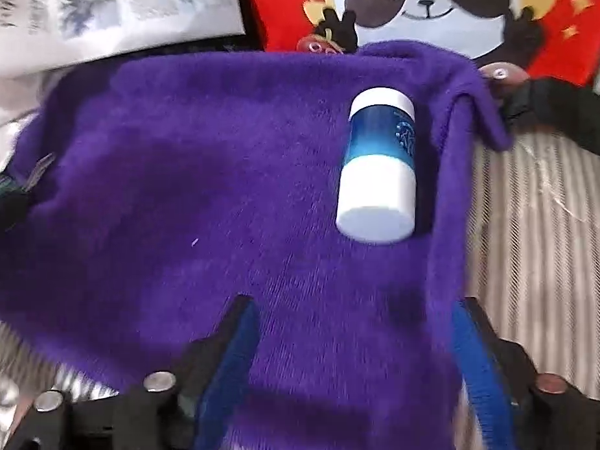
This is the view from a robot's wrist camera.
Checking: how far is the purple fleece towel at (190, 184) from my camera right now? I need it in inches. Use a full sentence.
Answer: The camera sees the purple fleece towel at (190, 184) at a depth of 9.0 inches.
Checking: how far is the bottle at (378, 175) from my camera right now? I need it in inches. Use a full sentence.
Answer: The camera sees the bottle at (378, 175) at a depth of 6.9 inches.
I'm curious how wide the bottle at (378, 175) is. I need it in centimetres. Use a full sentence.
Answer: The real width of the bottle at (378, 175) is roughly 3.3 centimetres.
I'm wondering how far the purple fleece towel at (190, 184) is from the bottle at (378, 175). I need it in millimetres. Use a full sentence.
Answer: The vector from the bottle at (378, 175) to the purple fleece towel at (190, 184) has a length of 122 millimetres.
